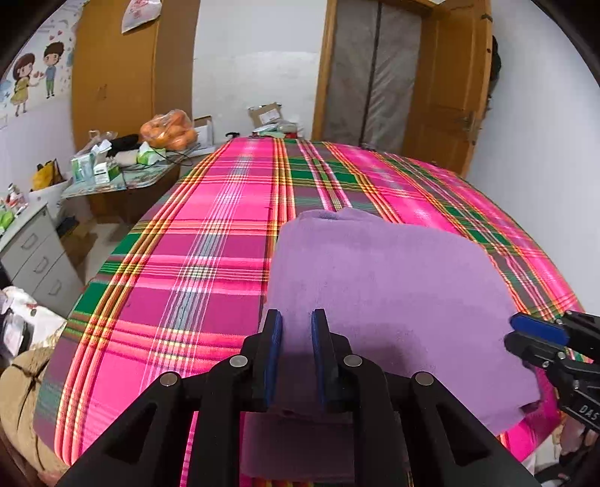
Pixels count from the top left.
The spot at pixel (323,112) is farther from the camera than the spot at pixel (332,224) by one hundred twenty-nine centimetres.
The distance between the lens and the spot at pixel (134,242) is twenty centimetres.
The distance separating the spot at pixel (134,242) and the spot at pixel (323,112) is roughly one hundred sixty-nine centimetres.
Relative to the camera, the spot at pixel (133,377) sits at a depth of ten centimetres.
